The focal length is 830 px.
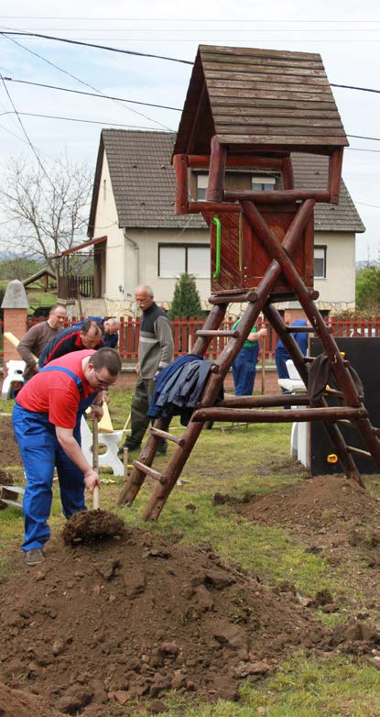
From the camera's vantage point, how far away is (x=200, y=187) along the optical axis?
104 ft

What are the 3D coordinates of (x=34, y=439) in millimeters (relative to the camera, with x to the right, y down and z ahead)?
(-1060, 552, 5629)

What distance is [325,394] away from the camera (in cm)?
769

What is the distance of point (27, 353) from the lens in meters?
10.7

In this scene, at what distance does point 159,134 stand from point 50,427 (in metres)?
31.2

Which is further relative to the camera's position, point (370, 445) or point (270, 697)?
point (370, 445)

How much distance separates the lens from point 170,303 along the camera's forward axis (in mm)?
31109

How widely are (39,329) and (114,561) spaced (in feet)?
21.3

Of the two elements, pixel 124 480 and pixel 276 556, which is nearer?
pixel 276 556

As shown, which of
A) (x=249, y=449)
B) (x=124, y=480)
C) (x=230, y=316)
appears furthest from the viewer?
(x=230, y=316)

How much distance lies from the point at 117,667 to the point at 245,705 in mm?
677

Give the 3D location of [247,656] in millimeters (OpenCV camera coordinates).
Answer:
(298, 1534, 4270)

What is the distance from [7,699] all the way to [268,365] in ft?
50.7

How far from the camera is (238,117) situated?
688 centimetres

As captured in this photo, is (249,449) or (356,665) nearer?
(356,665)

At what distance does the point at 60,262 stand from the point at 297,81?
35.9 m

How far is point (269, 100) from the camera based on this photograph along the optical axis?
7082 millimetres

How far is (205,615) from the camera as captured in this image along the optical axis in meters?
4.54

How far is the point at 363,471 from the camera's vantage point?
30.0 ft

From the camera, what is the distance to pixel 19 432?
5711mm

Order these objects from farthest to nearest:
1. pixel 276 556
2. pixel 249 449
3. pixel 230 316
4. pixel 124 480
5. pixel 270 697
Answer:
pixel 230 316
pixel 249 449
pixel 124 480
pixel 276 556
pixel 270 697

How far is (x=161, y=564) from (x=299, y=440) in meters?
5.07

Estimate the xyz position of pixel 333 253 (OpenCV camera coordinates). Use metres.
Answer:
(5.71, -4.16, 32.84)
